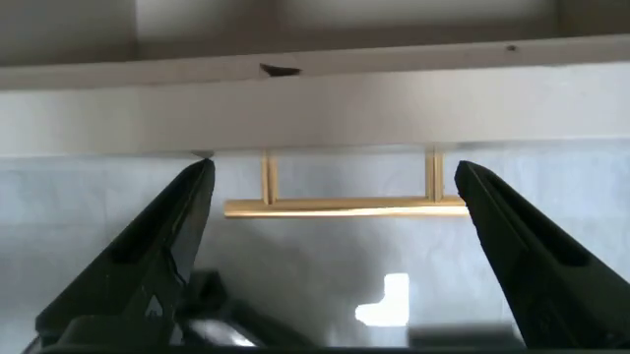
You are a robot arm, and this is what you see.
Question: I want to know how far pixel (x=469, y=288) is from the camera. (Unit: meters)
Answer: 0.271 m

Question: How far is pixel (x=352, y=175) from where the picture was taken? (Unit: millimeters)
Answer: 266 mm

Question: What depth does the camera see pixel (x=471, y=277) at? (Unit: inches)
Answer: 10.6 in

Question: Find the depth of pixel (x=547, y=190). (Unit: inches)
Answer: 10.3 in

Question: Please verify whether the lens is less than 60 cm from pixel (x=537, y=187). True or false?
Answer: true

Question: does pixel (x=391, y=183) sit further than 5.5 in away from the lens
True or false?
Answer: true

